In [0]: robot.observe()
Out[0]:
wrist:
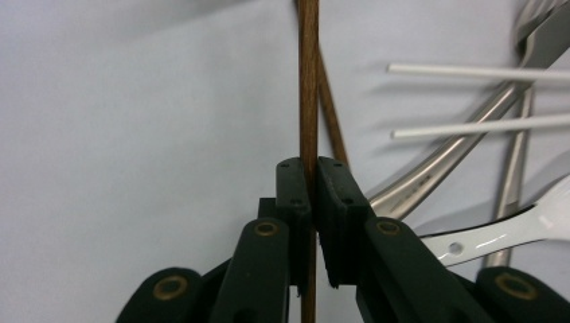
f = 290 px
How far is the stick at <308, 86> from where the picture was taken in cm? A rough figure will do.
9

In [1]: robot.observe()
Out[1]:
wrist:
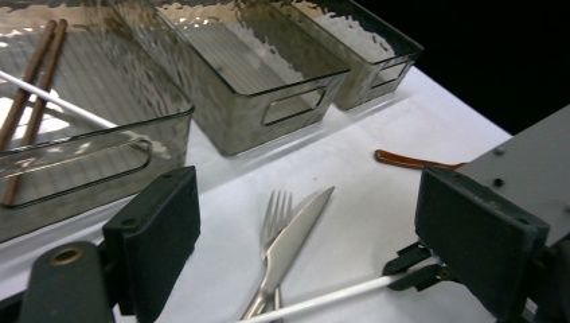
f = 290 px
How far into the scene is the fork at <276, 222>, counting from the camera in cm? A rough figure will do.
25

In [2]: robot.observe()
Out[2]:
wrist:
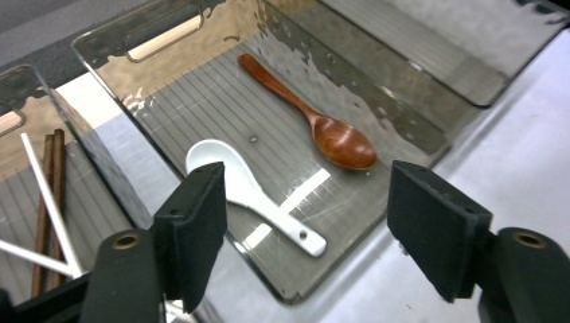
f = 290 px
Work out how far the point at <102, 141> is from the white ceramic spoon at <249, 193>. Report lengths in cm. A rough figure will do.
15

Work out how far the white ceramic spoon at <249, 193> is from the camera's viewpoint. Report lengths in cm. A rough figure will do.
24

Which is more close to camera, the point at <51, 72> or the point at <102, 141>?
point at <102, 141>

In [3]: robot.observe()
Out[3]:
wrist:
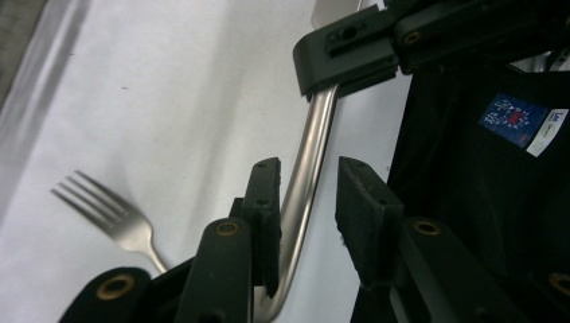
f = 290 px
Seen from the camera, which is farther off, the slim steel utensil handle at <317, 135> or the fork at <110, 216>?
fork

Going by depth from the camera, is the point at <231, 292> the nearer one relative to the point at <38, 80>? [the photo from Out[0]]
Yes.

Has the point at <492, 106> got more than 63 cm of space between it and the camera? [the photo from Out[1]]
Yes.

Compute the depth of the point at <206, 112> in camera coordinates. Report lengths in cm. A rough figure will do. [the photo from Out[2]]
29

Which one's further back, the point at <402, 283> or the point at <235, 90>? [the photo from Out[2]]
point at <235, 90>

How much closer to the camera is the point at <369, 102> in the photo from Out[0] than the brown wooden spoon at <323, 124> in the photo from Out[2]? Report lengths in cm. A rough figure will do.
12

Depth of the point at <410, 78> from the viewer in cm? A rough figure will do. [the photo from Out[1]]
53

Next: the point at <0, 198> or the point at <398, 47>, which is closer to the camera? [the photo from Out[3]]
point at <398, 47>

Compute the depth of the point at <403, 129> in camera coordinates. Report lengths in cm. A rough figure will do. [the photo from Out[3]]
27

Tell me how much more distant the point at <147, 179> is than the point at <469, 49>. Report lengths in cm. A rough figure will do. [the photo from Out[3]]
8

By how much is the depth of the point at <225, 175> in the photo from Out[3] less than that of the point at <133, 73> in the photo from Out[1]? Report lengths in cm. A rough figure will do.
7

